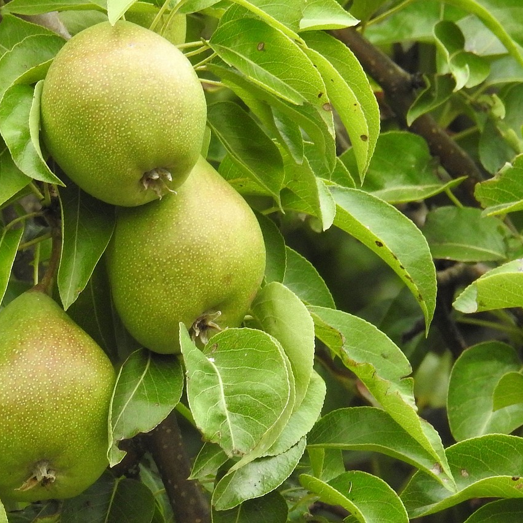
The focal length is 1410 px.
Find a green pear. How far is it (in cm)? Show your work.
Position in the image: (35, 403)
Endpoints: (32, 290), (36, 500)
Span in pixels = √((36 - 32)² + (500 - 290)²) = 210 px
True span ≈ 8.3 cm
Depth = focal length · true span / span in pixels = 1410 · 8.3 / 210 = 55.7 cm
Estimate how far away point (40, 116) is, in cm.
55.5
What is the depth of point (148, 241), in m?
0.559
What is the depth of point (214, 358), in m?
0.557
